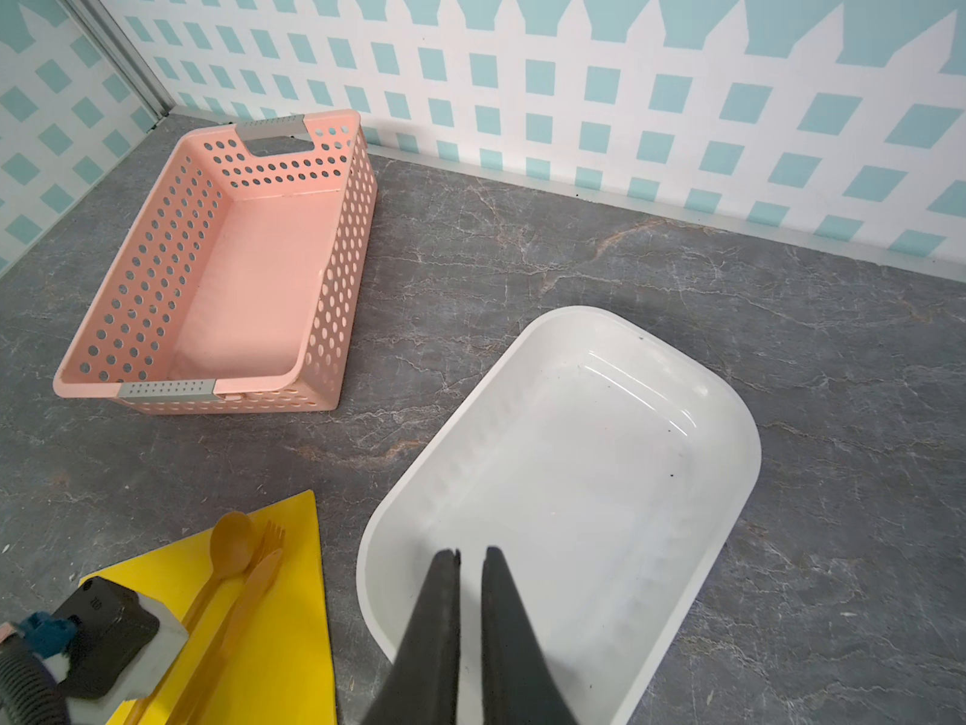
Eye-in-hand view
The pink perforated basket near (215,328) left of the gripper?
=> yep
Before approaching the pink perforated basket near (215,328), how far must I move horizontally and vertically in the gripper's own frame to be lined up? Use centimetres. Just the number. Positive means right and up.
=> (-25.9, -8.6)
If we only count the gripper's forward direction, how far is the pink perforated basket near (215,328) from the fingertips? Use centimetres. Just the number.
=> 32.5
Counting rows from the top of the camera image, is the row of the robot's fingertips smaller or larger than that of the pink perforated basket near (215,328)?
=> larger
